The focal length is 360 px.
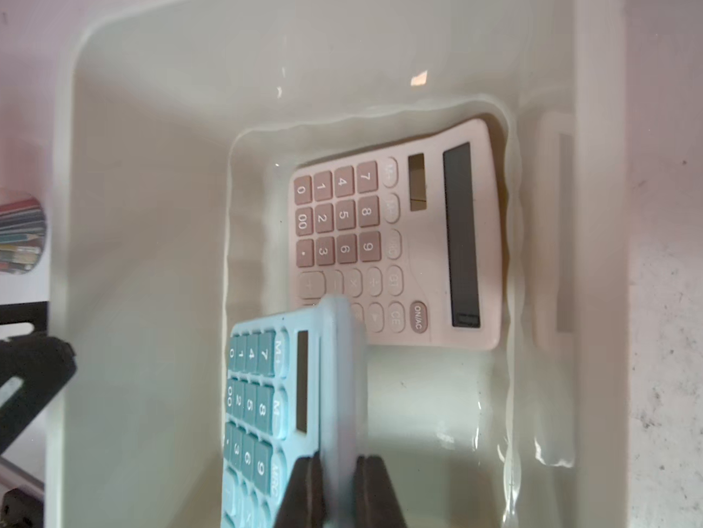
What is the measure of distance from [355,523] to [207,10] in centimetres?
18.4

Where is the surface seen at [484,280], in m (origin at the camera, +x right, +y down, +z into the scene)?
(0.074, 0.009, 0.206)

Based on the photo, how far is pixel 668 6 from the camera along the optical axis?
0.699 feet

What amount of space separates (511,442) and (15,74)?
0.585 metres

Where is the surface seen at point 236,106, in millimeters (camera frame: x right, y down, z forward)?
(-74, -94, 234)

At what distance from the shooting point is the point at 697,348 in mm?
203

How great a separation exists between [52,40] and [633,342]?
57.4cm

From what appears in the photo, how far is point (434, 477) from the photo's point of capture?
24.3cm

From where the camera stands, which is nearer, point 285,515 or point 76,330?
point 285,515

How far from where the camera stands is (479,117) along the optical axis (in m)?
0.223

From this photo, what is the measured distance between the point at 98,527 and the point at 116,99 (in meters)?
0.213

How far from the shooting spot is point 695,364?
0.664 feet

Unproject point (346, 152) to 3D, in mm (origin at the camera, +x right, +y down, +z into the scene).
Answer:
(-4, -73, 257)

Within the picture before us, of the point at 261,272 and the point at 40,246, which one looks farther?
the point at 40,246

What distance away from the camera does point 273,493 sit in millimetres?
119

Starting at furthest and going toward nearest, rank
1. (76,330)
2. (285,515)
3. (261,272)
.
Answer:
(261,272) > (76,330) > (285,515)

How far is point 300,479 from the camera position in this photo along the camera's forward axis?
0.081 meters

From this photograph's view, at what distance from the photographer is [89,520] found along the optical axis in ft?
0.613

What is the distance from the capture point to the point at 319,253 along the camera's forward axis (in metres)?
0.246

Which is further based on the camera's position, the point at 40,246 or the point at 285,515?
the point at 40,246

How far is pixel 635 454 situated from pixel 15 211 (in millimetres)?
550

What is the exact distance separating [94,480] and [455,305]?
0.708 ft

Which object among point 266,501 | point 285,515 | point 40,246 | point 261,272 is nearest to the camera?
point 285,515
